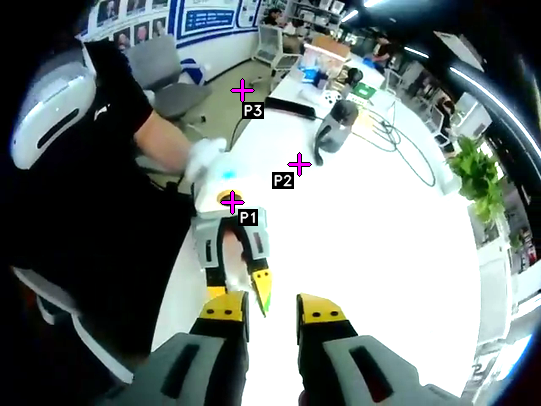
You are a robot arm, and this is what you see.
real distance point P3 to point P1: 243.7 centimeters
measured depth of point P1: 17.8 centimeters
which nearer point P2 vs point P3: Point P2
